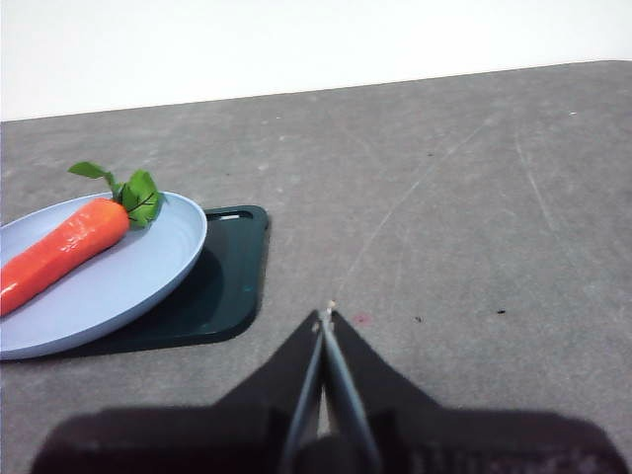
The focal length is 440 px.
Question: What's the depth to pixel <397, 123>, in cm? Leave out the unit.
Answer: 57.5

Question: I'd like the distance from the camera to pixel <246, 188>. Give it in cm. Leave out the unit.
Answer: 46.8

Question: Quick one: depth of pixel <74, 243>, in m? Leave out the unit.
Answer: 0.342

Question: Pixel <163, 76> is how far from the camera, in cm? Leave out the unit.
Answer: 72.4

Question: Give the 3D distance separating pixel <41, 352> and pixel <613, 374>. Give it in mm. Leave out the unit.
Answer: 322

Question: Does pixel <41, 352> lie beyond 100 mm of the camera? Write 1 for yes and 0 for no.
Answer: 1

